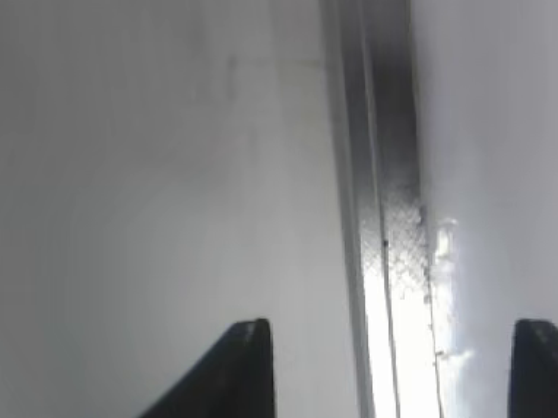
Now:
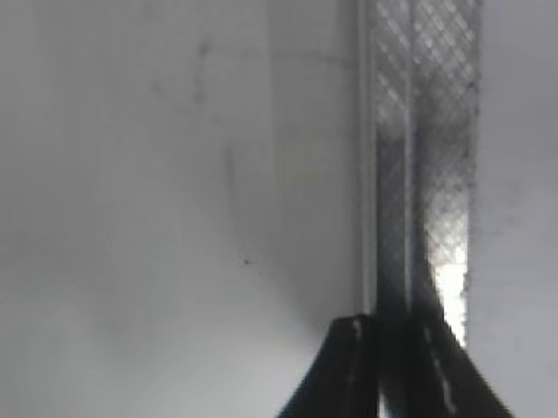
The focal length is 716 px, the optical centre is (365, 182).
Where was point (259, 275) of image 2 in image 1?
[276, 227]
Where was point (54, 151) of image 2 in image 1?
[136, 143]
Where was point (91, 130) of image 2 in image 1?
[159, 128]
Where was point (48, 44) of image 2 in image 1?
[132, 72]
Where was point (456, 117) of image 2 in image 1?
[403, 105]
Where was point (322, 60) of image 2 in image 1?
[309, 72]
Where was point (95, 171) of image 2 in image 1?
[162, 156]
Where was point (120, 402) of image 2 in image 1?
[183, 323]
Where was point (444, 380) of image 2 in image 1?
on the gripper
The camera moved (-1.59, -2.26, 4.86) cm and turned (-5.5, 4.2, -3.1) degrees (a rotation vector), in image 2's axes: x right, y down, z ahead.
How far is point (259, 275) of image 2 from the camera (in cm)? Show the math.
Same point in image 1: (276, 227)
Lens distortion: small
With the camera's turn undone = (276, 227) rotated by (5.5, -4.2, 3.1) degrees = (222, 152)
Disparity in y = 152 - 275 = -123 px
Pixels from centre = 152 - 182 = -30 px
Depth = (focal length · move down - pixels from centre · move ahead) / disparity = (716 · (-2.26) - (-30) · 4.86) / (-123) = (-1618.16 - (-145.8)) / (-123) = -1472.36 / (-123) = 12.0 cm
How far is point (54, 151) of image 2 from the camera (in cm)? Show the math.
Same point in image 1: (136, 143)
Lens distortion: small
With the camera's turn undone = (136, 143) rotated by (5.5, -4.2, 3.1) degrees = (78, 57)
Disparity in y = 57 - 151 = -94 px
Pixels from centre = 57 - 182 = -125 px
Depth = (focal length · move down - pixels from centre · move ahead) / disparity = (716 · (-2.26) - (-125) · 4.86) / (-94) = (-1618.16 - (-607.5)) / (-94) = -1010.66 / (-94) = 10.8 cm
